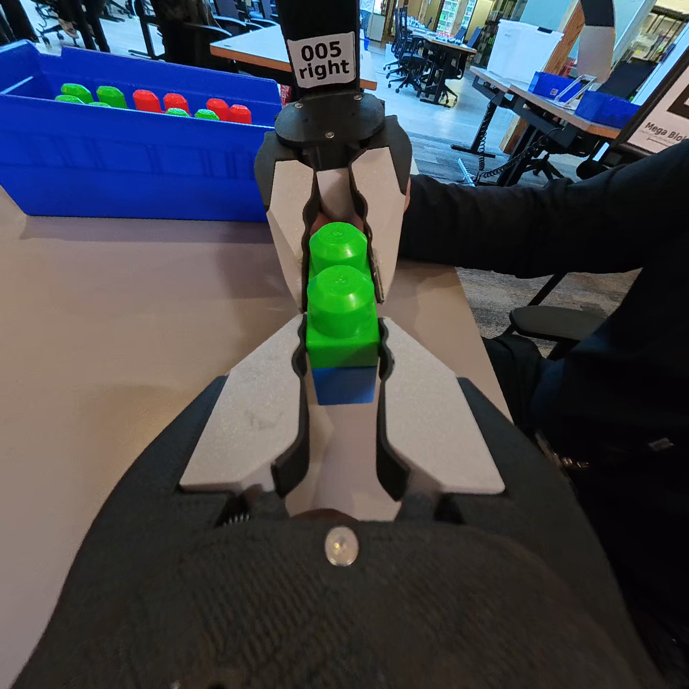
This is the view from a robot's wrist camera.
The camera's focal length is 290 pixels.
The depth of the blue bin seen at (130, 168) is twenty-eight centimetres.
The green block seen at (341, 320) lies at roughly eleven centimetres from the camera.
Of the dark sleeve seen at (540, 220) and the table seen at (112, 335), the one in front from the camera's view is the table.
